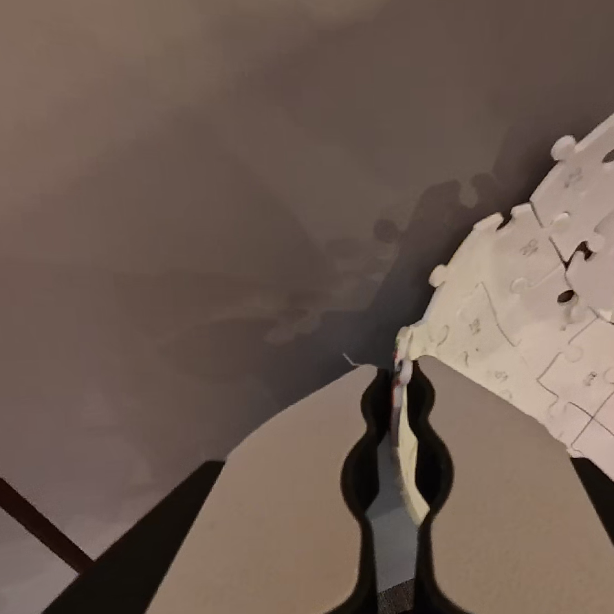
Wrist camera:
pixel [185, 405] depth: 161 mm
pixel [122, 576] depth: 73 mm
pixel [148, 311] depth: 147 mm
pixel [340, 496] depth: 82 mm
pixel [85, 47] depth: 121 mm
pixel [51, 238] depth: 135 mm
Euclidean pixel [148, 311]–pixel [85, 47]: 55 mm
point-to-point distance pixel [122, 576]–pixel [340, 496]: 32 mm
